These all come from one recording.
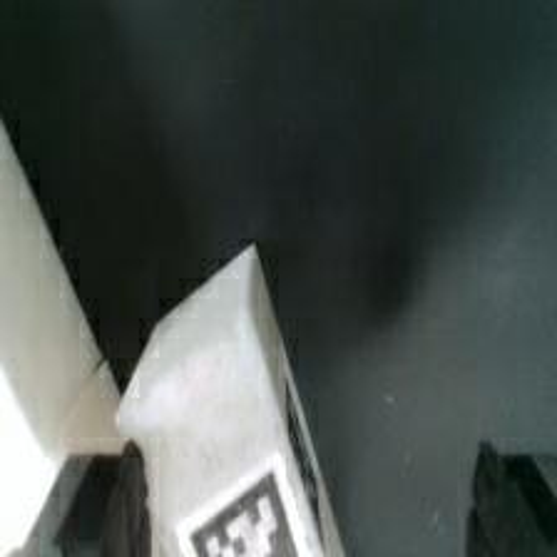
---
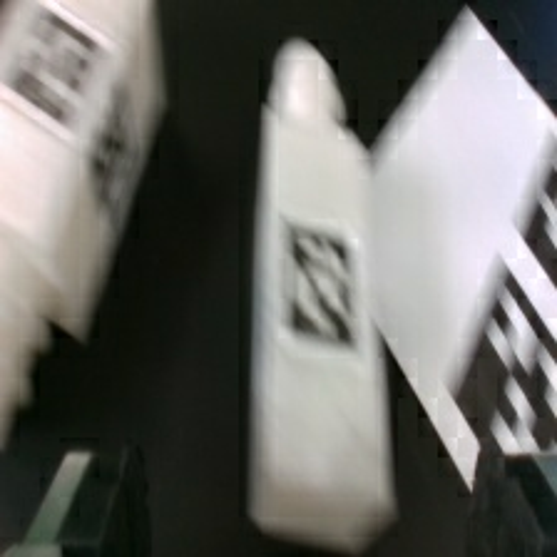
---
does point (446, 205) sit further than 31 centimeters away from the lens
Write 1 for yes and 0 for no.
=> 0
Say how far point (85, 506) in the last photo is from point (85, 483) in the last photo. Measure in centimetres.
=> 0.4 centimeters
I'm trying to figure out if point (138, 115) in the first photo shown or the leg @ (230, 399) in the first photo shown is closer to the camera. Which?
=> The leg @ (230, 399) in the first photo shown
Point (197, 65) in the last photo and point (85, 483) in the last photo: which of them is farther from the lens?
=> Point (197, 65) in the last photo
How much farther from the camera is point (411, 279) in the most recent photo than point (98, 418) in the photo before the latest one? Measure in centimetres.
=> 6.3 centimeters
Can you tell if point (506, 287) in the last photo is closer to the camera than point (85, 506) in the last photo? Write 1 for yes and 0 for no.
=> 0
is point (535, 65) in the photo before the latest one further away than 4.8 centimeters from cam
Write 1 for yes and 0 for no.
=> 1
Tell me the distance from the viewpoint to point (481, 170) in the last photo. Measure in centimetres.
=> 18.5 centimeters
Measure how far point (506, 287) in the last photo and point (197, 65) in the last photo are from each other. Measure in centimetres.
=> 14.4 centimeters
